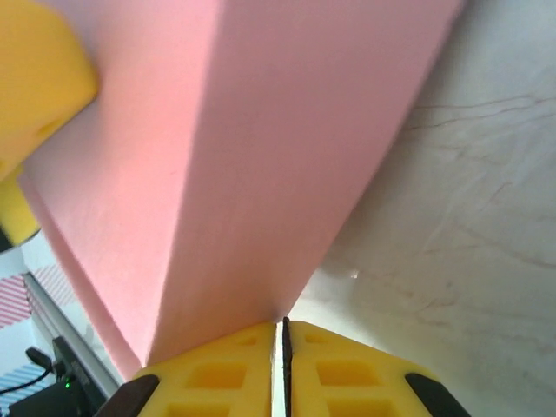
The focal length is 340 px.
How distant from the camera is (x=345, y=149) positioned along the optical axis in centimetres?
6.3

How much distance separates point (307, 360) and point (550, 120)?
62mm

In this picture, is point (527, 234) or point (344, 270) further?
point (344, 270)

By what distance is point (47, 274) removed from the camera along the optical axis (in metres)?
0.41

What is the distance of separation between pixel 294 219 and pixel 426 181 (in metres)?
0.03

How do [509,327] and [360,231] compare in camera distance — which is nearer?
[509,327]

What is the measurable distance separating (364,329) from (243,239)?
2.10 inches

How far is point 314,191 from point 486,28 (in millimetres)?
44

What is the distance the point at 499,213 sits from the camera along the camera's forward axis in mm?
67

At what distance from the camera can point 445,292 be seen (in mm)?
78

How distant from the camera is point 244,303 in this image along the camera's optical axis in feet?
0.25

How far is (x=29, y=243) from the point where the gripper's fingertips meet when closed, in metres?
0.50

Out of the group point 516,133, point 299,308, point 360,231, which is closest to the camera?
point 516,133

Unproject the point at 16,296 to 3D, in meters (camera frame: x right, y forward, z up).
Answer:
(-0.442, 0.580, -0.149)

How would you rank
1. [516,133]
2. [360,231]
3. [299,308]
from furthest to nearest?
[299,308] → [360,231] → [516,133]

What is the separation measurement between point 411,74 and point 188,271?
0.05 metres

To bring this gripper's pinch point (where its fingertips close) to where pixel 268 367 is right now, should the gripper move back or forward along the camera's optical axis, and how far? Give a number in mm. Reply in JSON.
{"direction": "back", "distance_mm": 27}

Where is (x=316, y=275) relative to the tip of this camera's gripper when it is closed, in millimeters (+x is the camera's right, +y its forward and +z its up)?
(12, 12, 15)

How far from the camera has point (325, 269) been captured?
0.10 metres

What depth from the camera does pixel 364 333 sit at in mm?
96

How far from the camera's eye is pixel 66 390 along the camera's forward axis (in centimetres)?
35.9

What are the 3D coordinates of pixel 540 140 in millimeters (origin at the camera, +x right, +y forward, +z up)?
(48, 60, 12)

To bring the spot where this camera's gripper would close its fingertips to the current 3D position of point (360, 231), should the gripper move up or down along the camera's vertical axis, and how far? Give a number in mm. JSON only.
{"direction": "up", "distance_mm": 29}

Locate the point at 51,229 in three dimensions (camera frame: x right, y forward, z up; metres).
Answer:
(-0.064, 0.098, -0.006)

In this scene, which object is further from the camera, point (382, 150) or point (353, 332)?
point (353, 332)

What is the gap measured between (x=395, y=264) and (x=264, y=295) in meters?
0.03

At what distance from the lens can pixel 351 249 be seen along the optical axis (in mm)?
94
